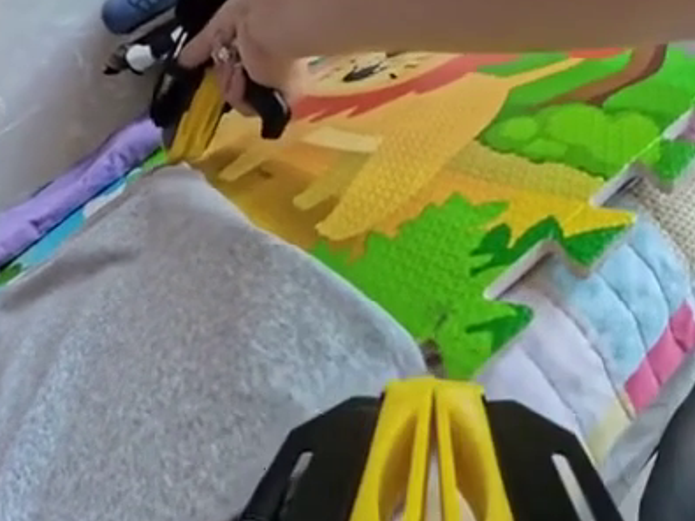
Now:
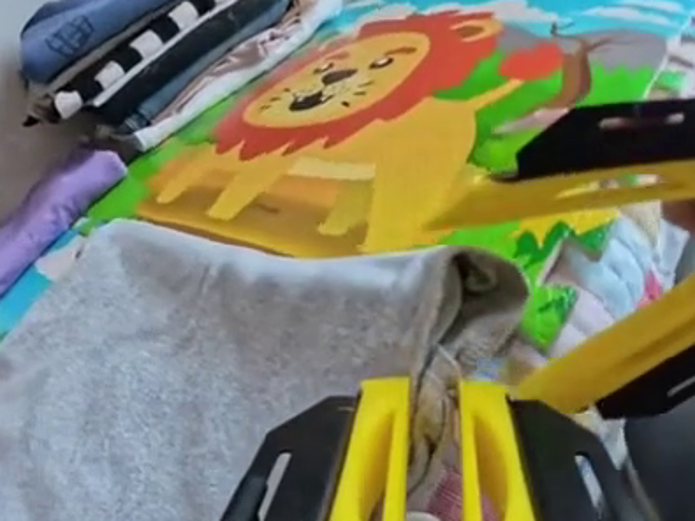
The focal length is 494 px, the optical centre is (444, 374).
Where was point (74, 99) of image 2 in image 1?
[146, 53]
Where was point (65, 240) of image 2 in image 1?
[115, 187]
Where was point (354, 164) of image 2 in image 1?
[365, 136]
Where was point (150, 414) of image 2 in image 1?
[64, 366]
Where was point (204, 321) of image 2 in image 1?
[141, 280]
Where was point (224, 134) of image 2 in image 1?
hidden
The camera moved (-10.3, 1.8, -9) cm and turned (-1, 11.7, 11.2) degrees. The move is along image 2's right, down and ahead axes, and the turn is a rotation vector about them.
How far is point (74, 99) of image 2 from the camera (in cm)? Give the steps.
Match in image 1: (146, 53)
Lens distortion: too large to triangulate
Estimated depth ≈ 56.3 cm
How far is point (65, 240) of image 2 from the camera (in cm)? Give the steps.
Match in image 1: (115, 187)
Lens distortion: too large to triangulate
Estimated depth ≈ 59.3 cm
